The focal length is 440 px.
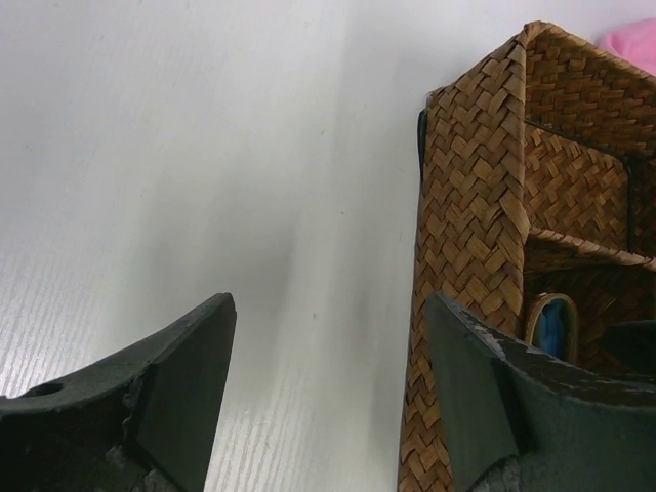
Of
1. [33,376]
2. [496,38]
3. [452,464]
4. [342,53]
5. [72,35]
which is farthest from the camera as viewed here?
[496,38]

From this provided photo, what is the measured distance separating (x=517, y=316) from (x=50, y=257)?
195 mm

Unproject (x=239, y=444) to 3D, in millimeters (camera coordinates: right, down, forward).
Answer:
(-41, 91, 202)

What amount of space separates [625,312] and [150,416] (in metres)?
0.242

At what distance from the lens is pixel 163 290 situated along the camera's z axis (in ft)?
0.653

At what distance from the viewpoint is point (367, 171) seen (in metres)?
0.254

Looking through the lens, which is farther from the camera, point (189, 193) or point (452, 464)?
point (189, 193)

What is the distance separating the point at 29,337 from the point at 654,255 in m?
0.377

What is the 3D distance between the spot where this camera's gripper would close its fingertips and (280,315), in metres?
0.075

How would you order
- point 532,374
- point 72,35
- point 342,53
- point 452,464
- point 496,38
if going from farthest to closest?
point 496,38 → point 342,53 → point 72,35 → point 452,464 → point 532,374

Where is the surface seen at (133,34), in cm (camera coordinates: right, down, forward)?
(-9.2, -10.1, 21.0)

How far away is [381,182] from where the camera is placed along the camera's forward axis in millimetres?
257

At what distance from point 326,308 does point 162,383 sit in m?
0.148

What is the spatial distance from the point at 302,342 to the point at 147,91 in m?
0.142

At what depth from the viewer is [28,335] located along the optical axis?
0.577ft

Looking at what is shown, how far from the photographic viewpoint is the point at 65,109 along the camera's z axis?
0.193m

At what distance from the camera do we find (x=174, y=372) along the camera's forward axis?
0.301 feet

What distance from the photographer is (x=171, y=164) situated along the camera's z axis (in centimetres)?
20.9

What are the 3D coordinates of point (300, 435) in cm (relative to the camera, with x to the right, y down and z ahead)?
(-1.3, 9.2, 21.4)

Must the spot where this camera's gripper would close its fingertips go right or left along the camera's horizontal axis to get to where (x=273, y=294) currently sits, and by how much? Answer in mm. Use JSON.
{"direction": "left", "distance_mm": 27}

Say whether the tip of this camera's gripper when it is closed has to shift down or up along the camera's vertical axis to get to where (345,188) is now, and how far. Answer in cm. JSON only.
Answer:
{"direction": "up", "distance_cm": 5.1}

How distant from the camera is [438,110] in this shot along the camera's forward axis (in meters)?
0.261

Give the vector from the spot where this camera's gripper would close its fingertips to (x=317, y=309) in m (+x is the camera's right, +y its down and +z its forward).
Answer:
(-0.006, 0.013, 0.078)

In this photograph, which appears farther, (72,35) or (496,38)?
(496,38)

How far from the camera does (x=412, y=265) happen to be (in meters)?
0.256

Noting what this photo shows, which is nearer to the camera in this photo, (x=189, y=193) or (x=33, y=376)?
(x=33, y=376)

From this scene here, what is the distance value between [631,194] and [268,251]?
28.8 centimetres
